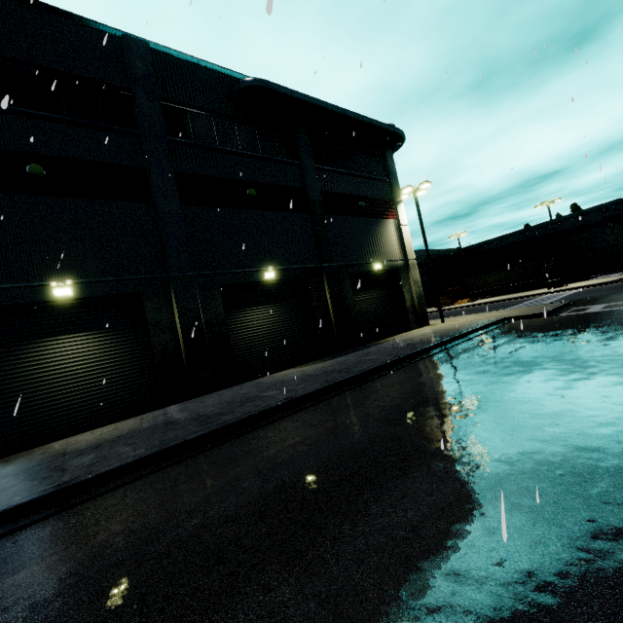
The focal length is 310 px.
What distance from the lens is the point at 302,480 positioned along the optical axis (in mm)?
4609

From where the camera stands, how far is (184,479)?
550 cm

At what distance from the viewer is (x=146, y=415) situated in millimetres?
10711

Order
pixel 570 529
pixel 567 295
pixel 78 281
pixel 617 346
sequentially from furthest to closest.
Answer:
pixel 567 295
pixel 78 281
pixel 617 346
pixel 570 529

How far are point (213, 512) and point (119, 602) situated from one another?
1.34 meters

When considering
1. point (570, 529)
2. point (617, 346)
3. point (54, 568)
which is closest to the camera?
point (570, 529)

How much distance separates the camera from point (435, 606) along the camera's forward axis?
2.33 m

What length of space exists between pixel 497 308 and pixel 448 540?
1190 inches

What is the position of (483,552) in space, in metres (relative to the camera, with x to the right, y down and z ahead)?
(1.50, 2.10, 2.72)

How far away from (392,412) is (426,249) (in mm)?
18218

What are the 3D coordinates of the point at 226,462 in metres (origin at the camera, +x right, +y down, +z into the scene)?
(-1.60, 2.84, 5.85)

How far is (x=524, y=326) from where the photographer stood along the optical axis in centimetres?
1470

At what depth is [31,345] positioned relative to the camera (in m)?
9.91

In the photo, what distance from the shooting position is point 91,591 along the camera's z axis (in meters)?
3.23

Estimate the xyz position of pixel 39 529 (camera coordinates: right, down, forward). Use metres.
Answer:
(-4.18, 3.34, 4.79)

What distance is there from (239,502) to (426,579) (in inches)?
105

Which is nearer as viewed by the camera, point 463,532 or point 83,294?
point 463,532

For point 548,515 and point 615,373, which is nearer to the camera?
point 548,515

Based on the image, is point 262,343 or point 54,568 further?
point 262,343

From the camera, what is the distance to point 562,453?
155 inches

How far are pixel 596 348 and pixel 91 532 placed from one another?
11.6 m

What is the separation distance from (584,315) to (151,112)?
68.2 feet

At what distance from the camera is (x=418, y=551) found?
113 inches
